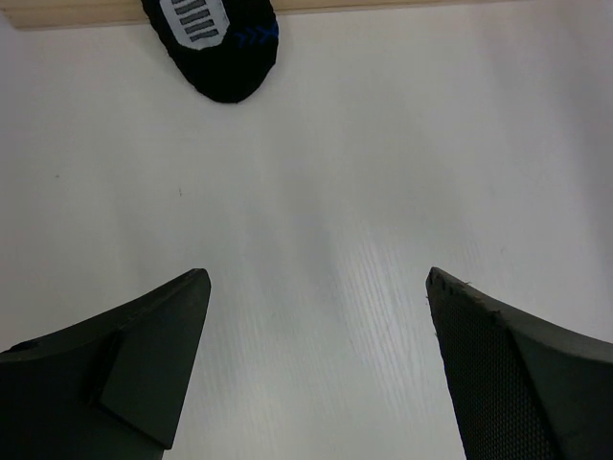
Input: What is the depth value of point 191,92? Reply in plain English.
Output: Looks like 11.7 inches.
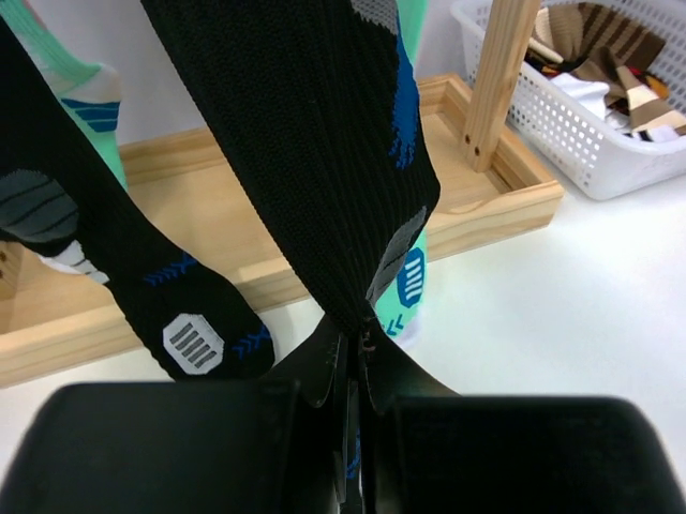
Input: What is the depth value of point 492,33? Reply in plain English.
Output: Looks like 15.4 inches.
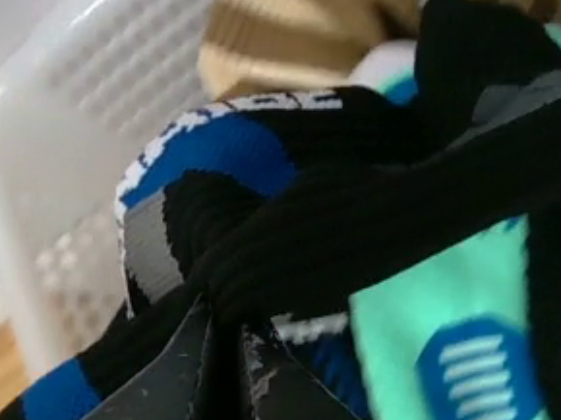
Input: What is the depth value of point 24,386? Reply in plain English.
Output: Looks like 16.5 inches.
